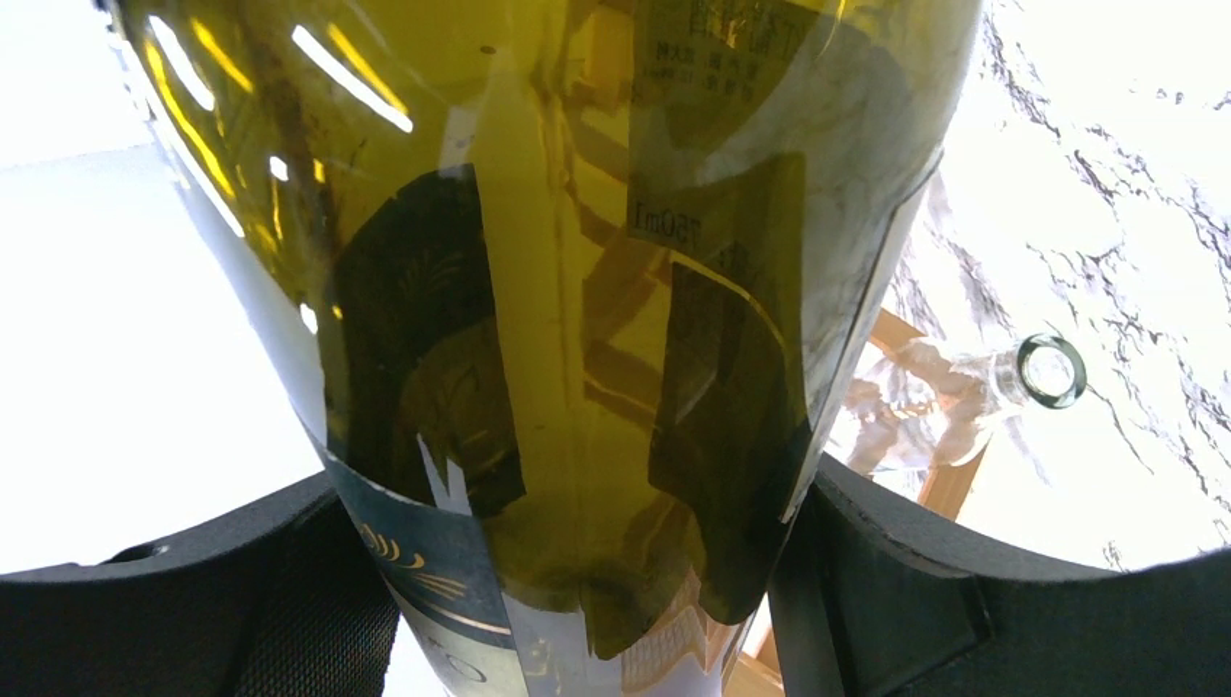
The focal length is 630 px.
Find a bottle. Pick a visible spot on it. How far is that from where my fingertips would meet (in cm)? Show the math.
Where the fingertips would meet: at (590, 436), depth ≈ 14.9 cm
Bottle: at (934, 398), depth ≈ 34.7 cm
Forward = object depth - fingertip depth = 34.7 - 14.9 = 19.8 cm
Right of the fingertips ≈ 18.1 cm
Down from the fingertips ≈ 0.5 cm
Total distance = sqrt(forward^2 + right^2 + down^2) = sqrt(19.8^2 + 18.1^2 + 0.5^2) = 26.8 cm
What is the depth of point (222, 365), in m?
0.671
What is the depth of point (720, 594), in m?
0.090
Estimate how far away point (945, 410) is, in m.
0.342
